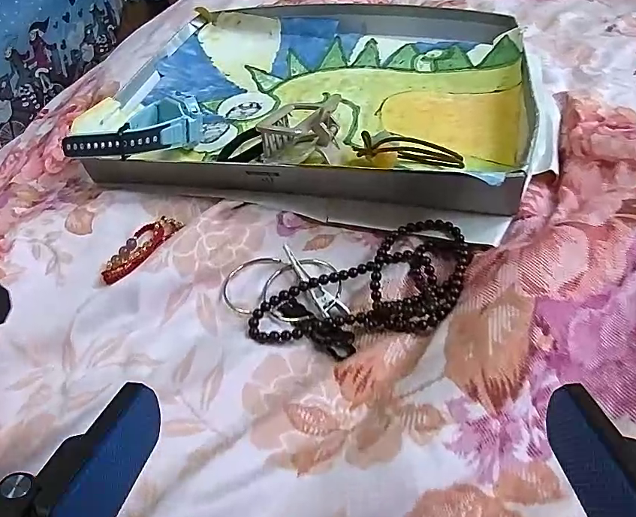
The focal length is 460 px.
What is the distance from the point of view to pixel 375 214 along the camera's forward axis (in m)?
0.29

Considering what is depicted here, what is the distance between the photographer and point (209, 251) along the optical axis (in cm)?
28.1

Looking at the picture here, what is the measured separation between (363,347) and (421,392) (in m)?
0.05

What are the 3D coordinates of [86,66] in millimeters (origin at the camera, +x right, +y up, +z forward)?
(-670, 543, 1122)

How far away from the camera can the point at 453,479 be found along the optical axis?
14.8cm

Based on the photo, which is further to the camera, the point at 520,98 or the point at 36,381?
the point at 520,98

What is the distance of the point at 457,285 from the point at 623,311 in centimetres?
9.2

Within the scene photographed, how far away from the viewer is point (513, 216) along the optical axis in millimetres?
274

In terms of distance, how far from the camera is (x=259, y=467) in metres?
0.16

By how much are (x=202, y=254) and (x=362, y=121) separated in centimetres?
16.6

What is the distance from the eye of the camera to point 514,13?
23.86 inches

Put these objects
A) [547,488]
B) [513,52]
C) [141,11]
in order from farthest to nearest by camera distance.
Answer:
[141,11]
[513,52]
[547,488]

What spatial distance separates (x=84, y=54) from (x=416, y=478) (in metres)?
1.35

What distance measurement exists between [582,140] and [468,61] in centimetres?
13.6

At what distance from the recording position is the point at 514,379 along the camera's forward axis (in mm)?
171

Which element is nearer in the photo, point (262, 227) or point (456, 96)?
point (262, 227)

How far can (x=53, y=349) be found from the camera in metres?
0.24

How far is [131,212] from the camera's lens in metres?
0.33

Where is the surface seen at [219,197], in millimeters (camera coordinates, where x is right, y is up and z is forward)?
(-70, 43, 321)

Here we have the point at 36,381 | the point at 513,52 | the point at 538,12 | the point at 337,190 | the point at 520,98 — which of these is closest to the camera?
the point at 36,381

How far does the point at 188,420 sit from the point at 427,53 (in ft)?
1.23

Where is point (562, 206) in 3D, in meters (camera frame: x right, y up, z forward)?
(0.155, 0.033, 0.263)

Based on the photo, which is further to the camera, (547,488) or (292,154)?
(292,154)
